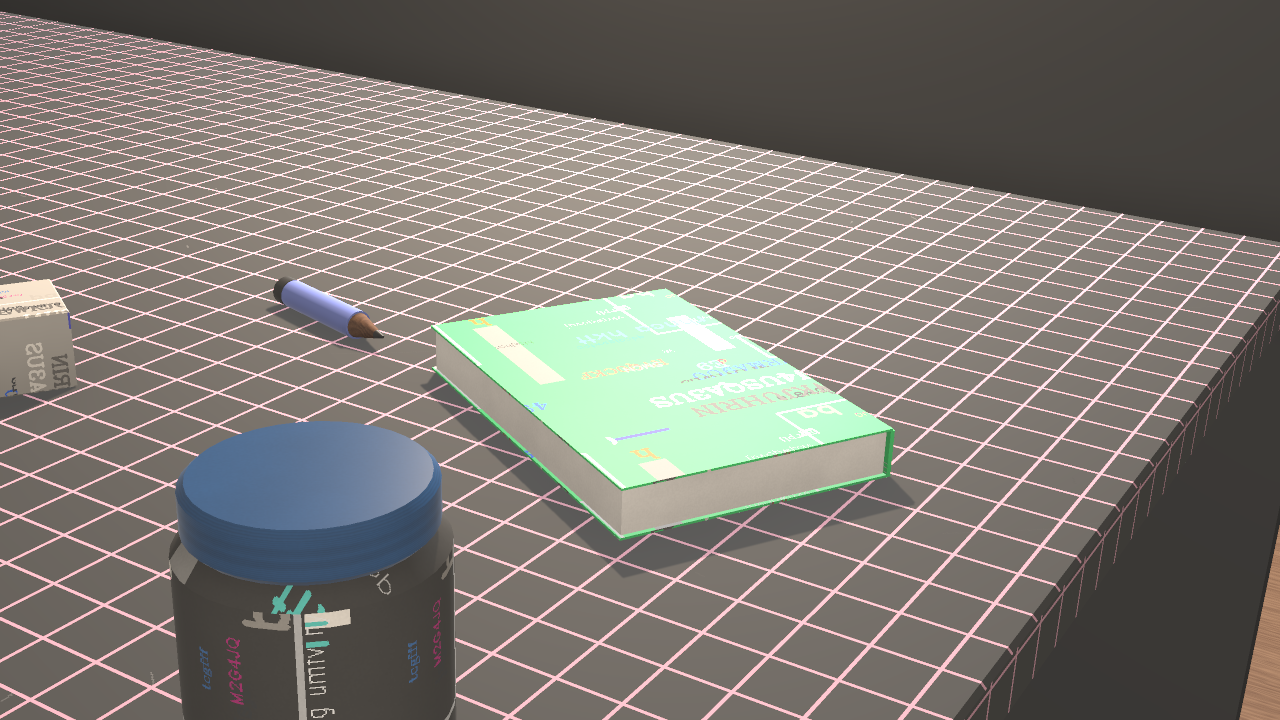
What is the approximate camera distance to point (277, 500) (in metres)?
0.39

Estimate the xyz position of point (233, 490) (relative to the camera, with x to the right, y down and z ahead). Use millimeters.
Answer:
(-101, 32, 393)

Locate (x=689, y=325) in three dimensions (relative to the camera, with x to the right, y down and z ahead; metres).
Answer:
(0.023, -0.016, 0.740)

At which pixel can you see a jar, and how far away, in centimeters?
(314, 578), 37.8 centimeters

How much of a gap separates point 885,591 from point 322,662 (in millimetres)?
242

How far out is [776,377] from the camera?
0.69 m

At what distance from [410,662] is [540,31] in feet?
2.85

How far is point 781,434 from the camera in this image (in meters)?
0.63

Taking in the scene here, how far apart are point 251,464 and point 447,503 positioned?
21.0 cm

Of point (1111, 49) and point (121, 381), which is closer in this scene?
point (121, 381)

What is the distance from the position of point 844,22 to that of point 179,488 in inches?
30.22

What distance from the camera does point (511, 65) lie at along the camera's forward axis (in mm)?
1228

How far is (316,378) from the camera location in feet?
2.37

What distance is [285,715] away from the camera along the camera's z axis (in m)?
0.39

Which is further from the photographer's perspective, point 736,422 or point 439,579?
point 736,422

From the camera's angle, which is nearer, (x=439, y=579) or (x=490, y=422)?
(x=439, y=579)

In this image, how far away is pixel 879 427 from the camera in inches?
25.18

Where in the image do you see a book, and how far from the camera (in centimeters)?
[658,410], 64.8 centimeters

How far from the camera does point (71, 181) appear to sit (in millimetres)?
1002
